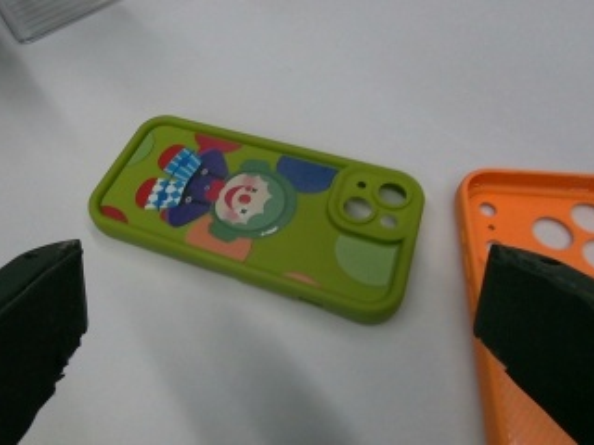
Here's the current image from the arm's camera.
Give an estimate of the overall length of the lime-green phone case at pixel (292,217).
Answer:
approximately 5.9 inches
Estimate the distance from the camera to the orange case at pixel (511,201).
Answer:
approximately 7.4 inches
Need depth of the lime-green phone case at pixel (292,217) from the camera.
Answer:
approximately 7.2 inches
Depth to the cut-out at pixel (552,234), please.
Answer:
approximately 7.0 inches
